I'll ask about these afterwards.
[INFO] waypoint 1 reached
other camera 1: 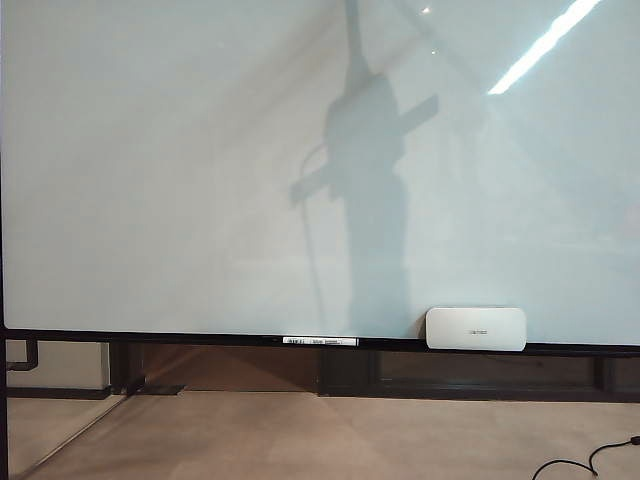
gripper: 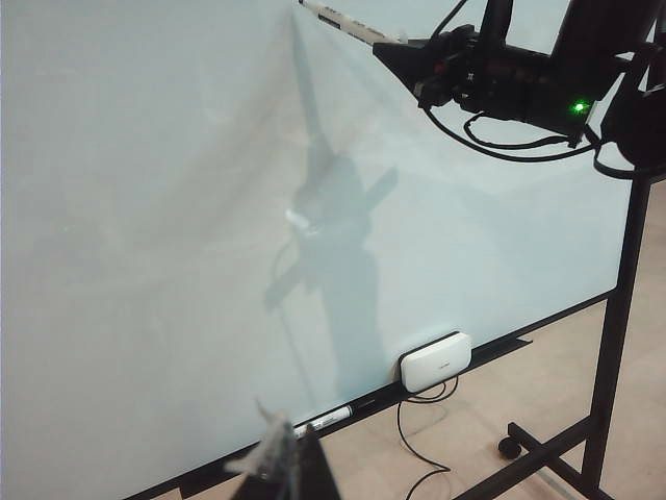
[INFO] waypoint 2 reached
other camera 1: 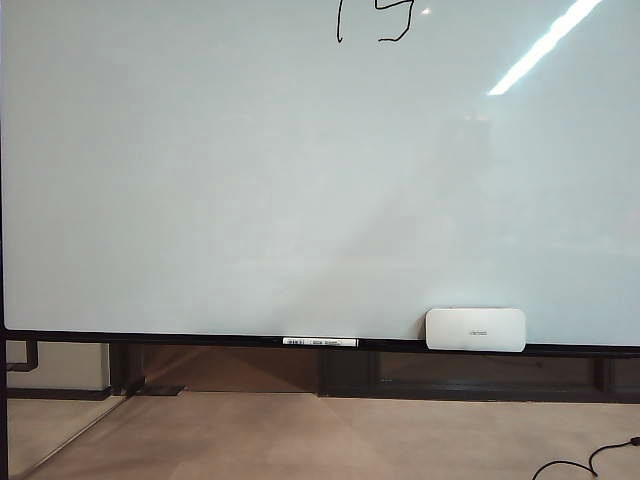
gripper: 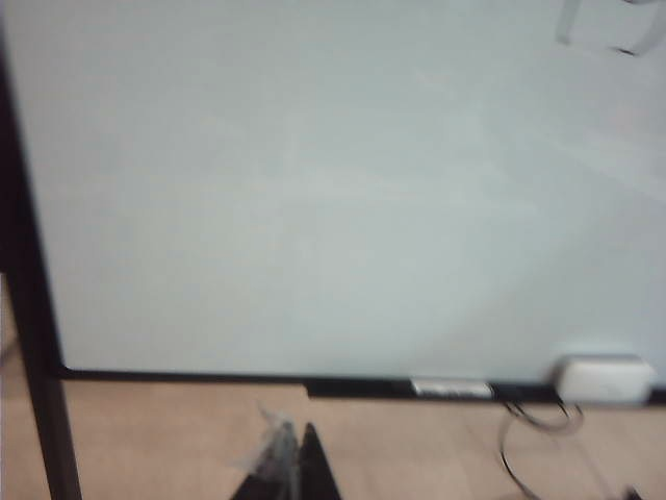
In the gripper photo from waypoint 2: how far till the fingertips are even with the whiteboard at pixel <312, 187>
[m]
0.403 meters.
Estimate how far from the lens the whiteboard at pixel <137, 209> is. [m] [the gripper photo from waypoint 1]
0.486 meters.
